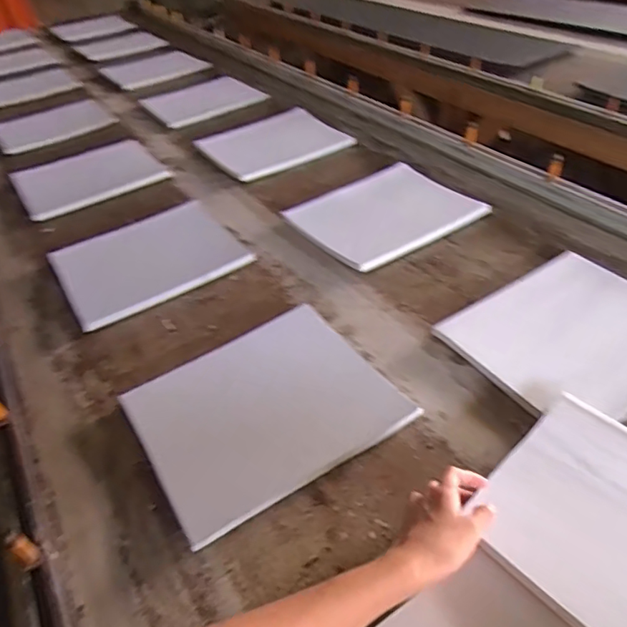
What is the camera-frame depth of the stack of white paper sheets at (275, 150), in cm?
114.9
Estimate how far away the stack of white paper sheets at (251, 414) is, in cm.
60.1
